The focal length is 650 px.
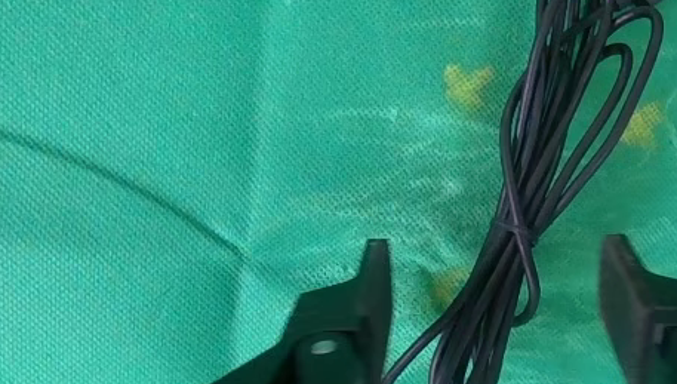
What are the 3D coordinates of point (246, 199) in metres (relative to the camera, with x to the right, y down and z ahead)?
(-0.024, 0.002, 0.181)

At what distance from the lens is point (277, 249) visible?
0.600ft

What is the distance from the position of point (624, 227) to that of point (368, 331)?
10.3cm

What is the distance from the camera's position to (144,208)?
181mm

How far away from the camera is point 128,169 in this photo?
18.0 cm

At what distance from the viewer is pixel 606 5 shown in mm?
165

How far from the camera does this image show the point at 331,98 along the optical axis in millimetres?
179

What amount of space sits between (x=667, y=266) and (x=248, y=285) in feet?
0.41

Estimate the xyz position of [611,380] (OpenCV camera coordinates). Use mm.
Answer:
(86, 60, 190)

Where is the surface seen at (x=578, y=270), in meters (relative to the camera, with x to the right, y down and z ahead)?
(0.073, 0.024, 0.186)

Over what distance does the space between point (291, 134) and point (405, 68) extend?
0.04 meters

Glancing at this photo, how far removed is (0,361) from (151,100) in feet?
0.26

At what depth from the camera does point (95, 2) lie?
175mm

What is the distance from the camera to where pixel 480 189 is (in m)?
0.18

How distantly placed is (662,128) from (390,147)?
3.24 inches

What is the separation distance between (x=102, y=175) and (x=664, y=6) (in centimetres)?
16.1

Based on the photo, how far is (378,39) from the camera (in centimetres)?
17.7

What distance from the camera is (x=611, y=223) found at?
0.18 metres
